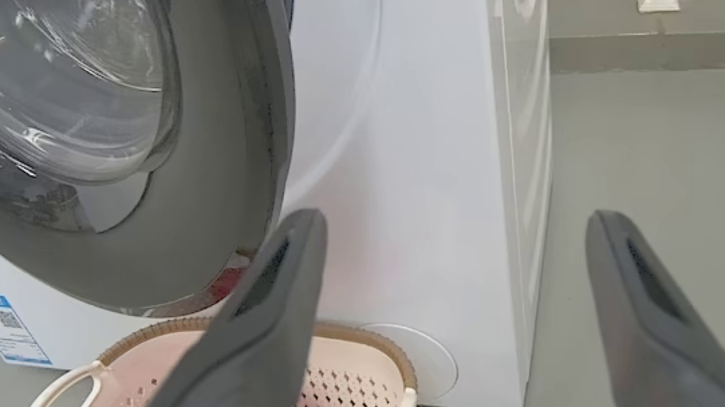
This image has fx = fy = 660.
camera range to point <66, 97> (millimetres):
524
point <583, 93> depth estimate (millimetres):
1035
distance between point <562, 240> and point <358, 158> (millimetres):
399
